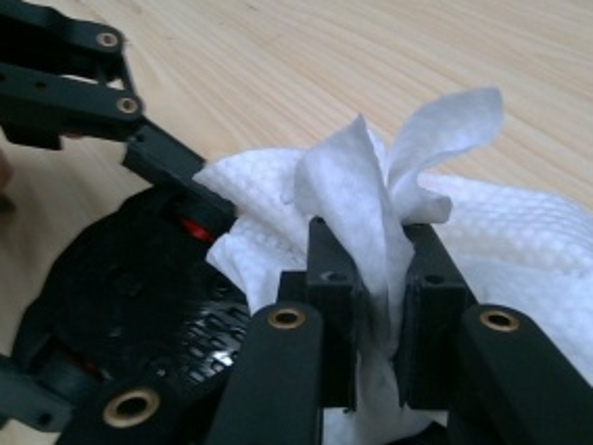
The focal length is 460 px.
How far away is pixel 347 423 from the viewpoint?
0.293 feet

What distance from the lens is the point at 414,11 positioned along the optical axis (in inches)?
11.09

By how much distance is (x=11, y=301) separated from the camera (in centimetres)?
17.5

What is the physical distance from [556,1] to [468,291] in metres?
0.29

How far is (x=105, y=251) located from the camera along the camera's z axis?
14.7 centimetres

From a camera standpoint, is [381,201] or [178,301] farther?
[178,301]

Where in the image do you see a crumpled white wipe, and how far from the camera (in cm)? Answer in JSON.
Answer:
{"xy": [506, 245], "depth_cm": 9.6}

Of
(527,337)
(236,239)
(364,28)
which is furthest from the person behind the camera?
(364,28)

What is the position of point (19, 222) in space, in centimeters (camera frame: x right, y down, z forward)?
(-11.8, 0.0, 20.0)

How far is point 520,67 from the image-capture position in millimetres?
233

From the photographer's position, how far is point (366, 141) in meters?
0.09

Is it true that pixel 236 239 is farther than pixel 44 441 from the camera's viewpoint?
No

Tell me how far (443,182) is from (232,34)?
0.708ft

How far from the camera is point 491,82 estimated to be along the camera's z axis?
0.23 meters

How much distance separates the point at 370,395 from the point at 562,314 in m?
0.04

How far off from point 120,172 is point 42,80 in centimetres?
8.1

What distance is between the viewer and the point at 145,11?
0.32 meters

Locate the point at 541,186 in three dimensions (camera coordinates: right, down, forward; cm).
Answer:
(10.1, -1.5, 18.1)
